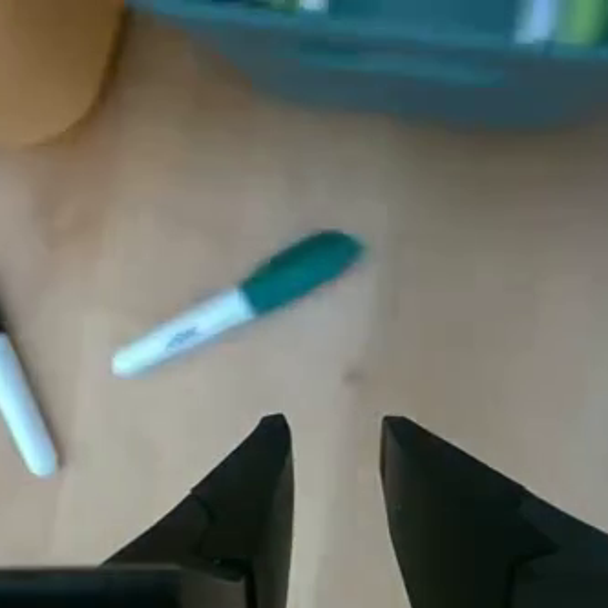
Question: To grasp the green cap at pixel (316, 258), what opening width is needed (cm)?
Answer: Around 1.6 cm

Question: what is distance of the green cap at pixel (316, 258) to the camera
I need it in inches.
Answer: Around 7.2 in

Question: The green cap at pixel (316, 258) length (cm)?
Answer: Around 3.7 cm

